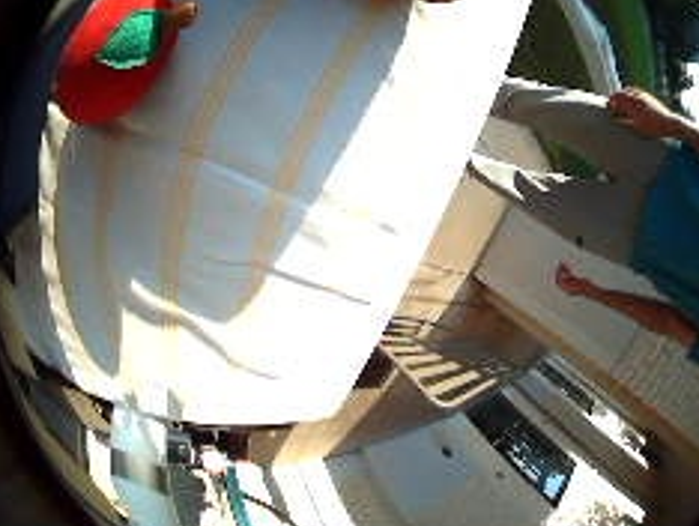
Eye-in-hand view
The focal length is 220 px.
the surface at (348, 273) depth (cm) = 20.1
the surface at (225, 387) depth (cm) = 21.4
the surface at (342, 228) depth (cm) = 17.8
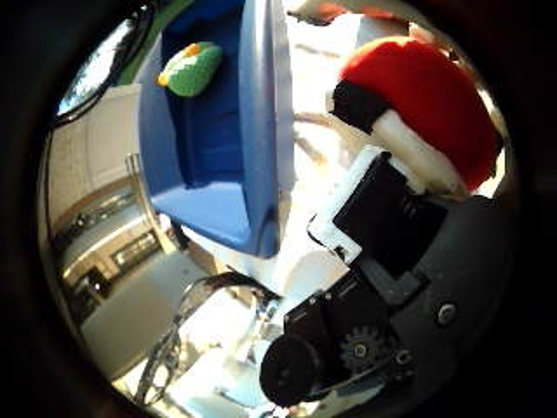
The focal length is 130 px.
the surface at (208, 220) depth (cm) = 10.8
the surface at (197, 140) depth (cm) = 19.4
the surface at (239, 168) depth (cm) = 17.6
